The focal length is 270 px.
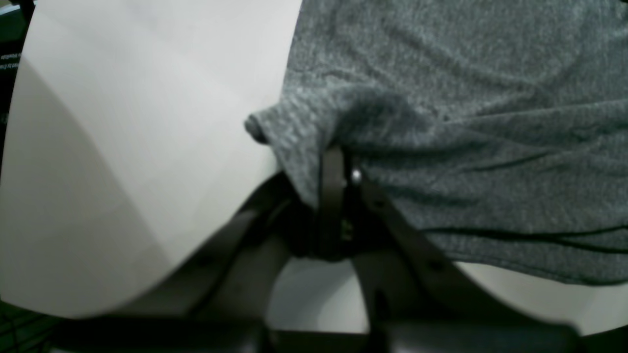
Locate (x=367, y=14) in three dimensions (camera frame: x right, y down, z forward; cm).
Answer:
(3.5, -12.0, 19.4)

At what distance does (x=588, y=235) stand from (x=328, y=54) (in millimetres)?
229

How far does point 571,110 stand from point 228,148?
0.250 metres

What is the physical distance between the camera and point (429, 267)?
6.3 cm

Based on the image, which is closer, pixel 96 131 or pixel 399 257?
pixel 399 257

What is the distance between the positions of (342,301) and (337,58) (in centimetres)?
17.8

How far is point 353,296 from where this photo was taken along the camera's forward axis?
19.7cm

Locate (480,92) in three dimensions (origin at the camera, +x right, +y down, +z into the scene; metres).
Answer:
(0.115, -0.062, 0.189)

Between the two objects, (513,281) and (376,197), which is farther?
(513,281)

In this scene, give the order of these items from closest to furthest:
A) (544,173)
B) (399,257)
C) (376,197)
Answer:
1. (399,257)
2. (376,197)
3. (544,173)

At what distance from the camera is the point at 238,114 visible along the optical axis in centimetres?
20.7

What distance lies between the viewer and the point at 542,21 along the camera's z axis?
0.671 ft

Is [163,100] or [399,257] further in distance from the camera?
[163,100]

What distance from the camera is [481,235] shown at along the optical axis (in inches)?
7.25

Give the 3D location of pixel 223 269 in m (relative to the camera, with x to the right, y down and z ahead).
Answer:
(-0.022, 0.020, 0.060)

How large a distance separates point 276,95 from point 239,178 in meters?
0.070

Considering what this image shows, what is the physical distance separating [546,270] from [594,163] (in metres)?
0.083

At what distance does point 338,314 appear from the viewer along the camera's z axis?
0.197 m

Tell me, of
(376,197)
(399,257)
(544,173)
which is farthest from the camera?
(544,173)

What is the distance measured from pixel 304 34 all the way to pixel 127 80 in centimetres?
14.3

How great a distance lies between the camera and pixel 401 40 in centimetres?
19.2

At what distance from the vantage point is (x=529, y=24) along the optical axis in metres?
0.204

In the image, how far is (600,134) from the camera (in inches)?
7.42
